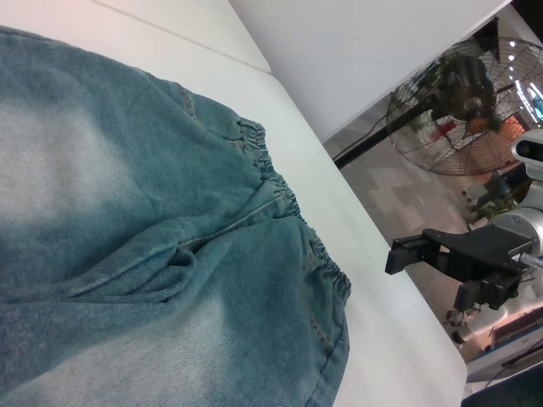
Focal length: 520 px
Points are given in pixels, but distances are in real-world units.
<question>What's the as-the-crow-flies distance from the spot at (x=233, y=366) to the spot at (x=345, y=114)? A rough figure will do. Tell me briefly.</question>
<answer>Roughly 67 centimetres.</answer>
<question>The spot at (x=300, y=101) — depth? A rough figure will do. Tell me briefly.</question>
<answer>Looks like 97 centimetres.</answer>
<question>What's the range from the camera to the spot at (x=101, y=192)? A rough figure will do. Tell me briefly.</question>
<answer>35 centimetres from the camera.</answer>
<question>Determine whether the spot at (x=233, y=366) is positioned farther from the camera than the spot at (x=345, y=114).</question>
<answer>No.</answer>
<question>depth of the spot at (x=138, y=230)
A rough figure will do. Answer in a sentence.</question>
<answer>It's about 36 centimetres away.</answer>
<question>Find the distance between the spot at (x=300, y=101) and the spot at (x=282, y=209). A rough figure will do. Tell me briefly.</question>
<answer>Around 48 centimetres, point to point.</answer>
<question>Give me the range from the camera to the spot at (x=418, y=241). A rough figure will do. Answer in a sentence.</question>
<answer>It's about 52 centimetres away.</answer>
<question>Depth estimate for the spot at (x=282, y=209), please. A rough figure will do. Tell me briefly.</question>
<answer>Around 53 centimetres.</answer>
